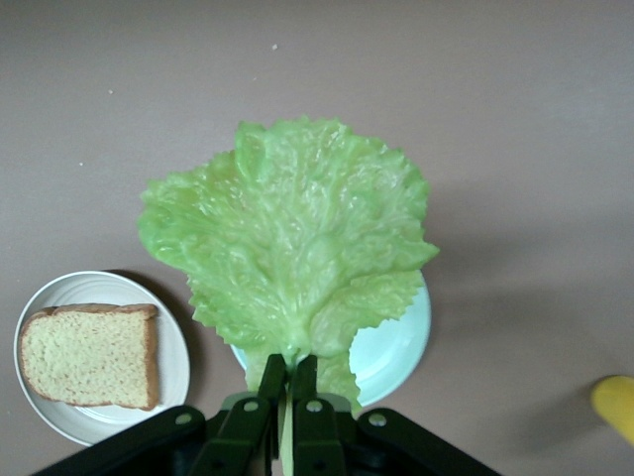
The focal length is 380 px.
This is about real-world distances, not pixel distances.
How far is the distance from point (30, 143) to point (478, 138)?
467mm

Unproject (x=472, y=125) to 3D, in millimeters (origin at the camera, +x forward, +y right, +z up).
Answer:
(358, 144, 107)

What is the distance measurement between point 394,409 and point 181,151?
1.142 ft

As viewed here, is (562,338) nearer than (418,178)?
No

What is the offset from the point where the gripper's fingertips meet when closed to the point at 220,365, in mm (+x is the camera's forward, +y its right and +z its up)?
(253, -97, -77)

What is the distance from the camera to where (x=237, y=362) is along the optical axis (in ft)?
1.36

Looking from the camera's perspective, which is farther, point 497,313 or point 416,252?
point 497,313

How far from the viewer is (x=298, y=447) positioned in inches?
3.65

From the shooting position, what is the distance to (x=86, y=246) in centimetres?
41.7

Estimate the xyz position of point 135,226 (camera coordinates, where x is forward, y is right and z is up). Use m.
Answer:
(0.408, -0.197, 0.014)

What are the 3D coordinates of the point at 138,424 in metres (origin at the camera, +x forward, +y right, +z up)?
(0.107, -0.051, -0.052)

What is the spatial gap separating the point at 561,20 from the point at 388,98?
0.16 meters

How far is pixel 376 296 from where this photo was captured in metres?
0.16

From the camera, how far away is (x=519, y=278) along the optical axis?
369 millimetres

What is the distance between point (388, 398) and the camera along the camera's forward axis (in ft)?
1.31

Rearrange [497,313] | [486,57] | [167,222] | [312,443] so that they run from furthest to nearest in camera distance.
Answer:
[497,313] > [486,57] > [167,222] > [312,443]

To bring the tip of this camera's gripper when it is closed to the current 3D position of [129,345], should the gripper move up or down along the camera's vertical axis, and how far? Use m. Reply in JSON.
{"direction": "down", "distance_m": 0.052}

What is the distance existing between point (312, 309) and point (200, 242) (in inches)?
1.97

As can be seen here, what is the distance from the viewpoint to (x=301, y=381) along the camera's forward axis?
136mm

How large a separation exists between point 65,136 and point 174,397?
1.002 feet

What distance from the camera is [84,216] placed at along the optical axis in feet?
1.36

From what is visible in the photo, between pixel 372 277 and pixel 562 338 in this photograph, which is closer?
pixel 372 277

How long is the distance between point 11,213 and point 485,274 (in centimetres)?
51.3

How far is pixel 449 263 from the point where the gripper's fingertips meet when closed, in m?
0.26

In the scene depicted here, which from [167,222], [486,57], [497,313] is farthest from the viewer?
[497,313]

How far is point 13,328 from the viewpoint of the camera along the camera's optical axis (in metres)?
0.44

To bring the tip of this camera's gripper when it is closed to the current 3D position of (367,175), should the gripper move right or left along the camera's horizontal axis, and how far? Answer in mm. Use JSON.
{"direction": "right", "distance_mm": 30}
